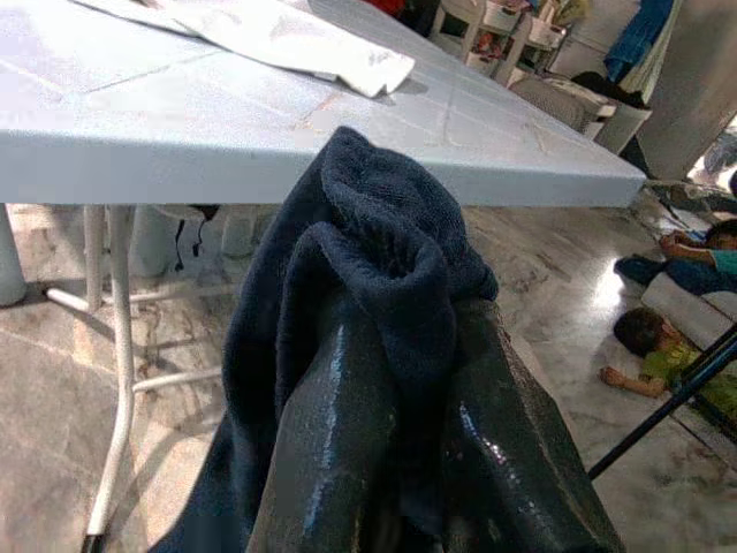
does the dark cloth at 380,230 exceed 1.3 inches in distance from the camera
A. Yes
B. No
A
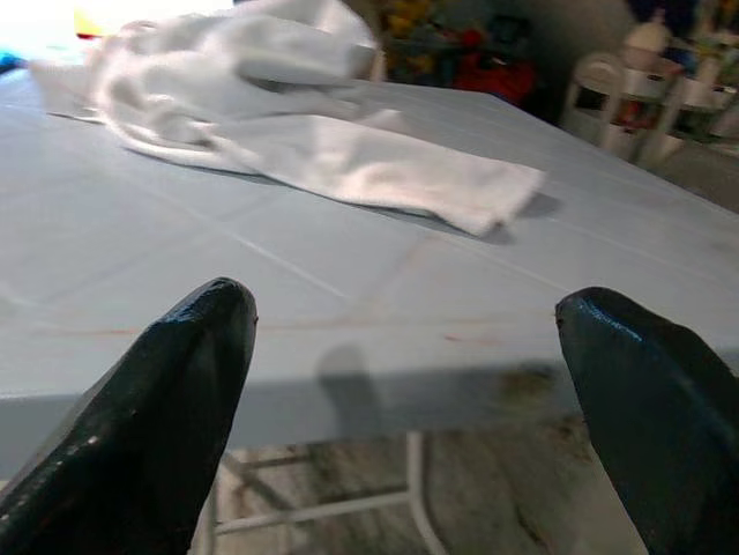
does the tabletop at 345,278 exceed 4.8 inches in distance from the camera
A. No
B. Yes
B
